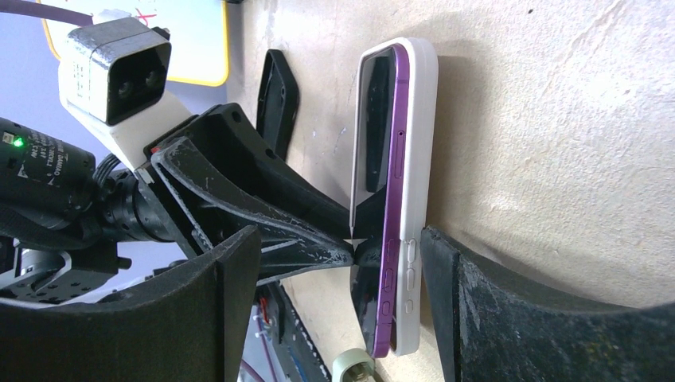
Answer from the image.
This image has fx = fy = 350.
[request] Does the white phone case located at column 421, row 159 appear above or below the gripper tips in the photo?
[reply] above
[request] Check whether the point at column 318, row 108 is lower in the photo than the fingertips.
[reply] no
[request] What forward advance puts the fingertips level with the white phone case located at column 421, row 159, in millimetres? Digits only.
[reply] 17
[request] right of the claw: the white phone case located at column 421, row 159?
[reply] yes
